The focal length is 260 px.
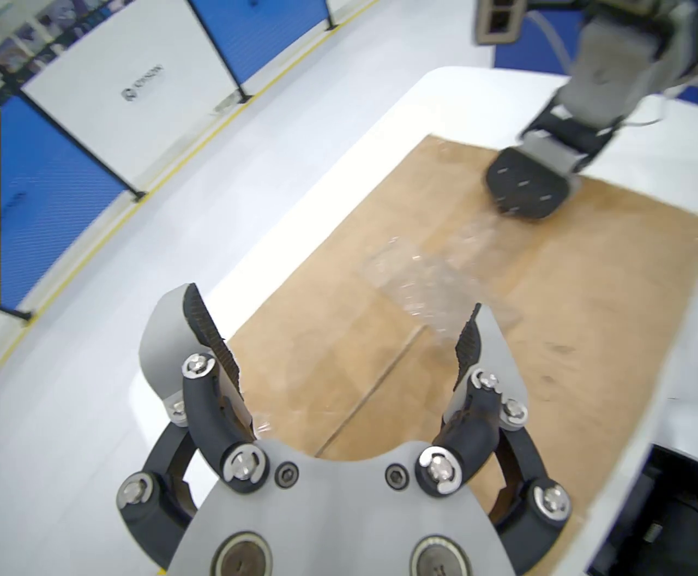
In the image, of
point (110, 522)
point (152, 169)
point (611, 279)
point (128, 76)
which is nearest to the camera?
point (611, 279)

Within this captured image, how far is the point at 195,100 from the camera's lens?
232.5 centimetres

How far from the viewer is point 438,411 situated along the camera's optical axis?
6.04 inches

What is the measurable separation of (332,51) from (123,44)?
1878 millimetres

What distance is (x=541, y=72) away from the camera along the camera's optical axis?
0.69 metres

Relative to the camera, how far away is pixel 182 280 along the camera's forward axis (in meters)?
1.57

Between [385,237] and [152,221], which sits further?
[152,221]

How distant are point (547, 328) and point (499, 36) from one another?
0.22 meters

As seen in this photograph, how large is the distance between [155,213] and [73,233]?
2.532 feet

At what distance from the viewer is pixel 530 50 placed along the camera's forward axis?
67.1cm

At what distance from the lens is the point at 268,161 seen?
191.0cm

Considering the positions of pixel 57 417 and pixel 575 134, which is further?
pixel 57 417

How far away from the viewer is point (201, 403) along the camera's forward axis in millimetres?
68

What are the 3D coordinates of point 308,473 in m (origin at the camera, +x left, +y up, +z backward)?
(0.007, -0.039, -0.056)

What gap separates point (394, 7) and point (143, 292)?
12.759 feet

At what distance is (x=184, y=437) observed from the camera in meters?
0.08

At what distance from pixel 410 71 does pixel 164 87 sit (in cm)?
205.4

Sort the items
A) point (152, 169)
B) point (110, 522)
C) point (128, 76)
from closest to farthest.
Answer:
point (110, 522)
point (128, 76)
point (152, 169)

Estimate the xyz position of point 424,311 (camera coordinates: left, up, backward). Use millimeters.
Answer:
(-61, -12, -184)

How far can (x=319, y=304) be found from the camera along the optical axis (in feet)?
0.70

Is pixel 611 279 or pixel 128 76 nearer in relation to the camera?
pixel 611 279

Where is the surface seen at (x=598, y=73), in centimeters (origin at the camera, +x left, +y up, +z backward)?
(-15.3, 13.0, -13.4)

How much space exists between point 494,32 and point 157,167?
3.00 meters
